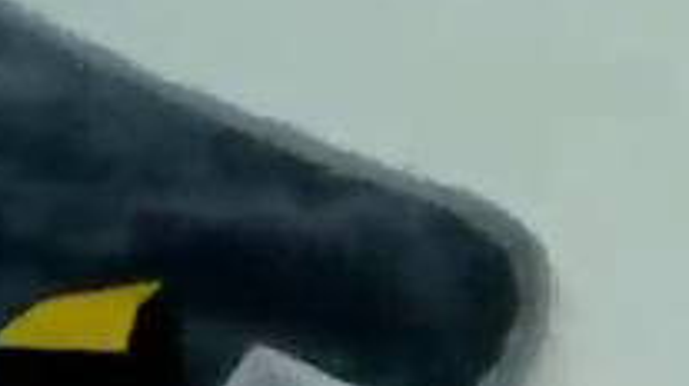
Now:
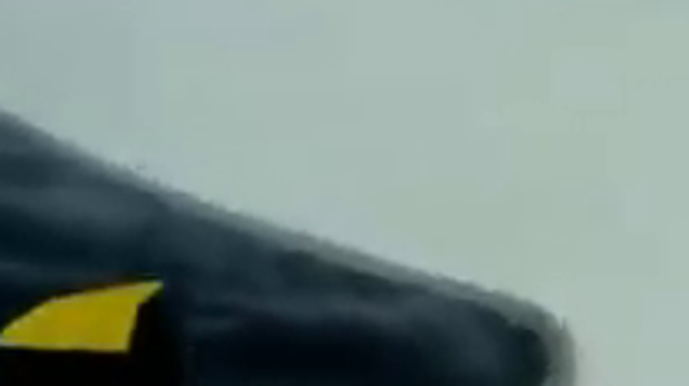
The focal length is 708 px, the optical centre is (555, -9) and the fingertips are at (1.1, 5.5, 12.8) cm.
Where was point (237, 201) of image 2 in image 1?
[184, 72]
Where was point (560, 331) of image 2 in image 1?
[534, 249]
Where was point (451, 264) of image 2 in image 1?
[415, 150]
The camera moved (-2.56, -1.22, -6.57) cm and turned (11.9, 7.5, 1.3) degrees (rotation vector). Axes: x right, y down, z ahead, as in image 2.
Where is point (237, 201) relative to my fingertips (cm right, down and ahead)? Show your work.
Same point in image 1: (184, 72)
Lens distortion: large, but it mostly cancels out here
Corrected for the turn = (184, 72) rotated by (-11.9, -7.5, -1.3) degrees = (37, 252)
Shift in x = 37 - 237 = -200 px
Pixels from centre = 37 - 555 = -518 px
Depth = (focal length * move right - pixels from centre * move ahead) / shift = (708 * (-2.56) - (-518) * (-6.57)) / (-200) = (-1812.48 - 3403.26) / (-200) = -5215.74 / (-200) = 26.1 cm
Right of the camera ≈ -13.1 cm
Down from the camera ≈ 8.7 cm
Offset = (right, down, depth) - fingertips = (-13.1, 8.7, 26.1) - (1.1, 5.5, 12.8) = (-14.2, 3.2, 13.3) cm
Between the fingers? no
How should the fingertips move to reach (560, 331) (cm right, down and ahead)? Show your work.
Same point in image 1: (534, 249)
Lens distortion: too large to triangulate
Depth ≈ 22.0 cm
Right of the camera ≈ 0.2 cm
Down from the camera ≈ 11.5 cm
Offset = (right, down, depth) - fingertips = (0.2, 11.5, 22.0) - (1.1, 5.5, 12.8) = (-0.9, 6.0, 9.2) cm
Between the fingers? no
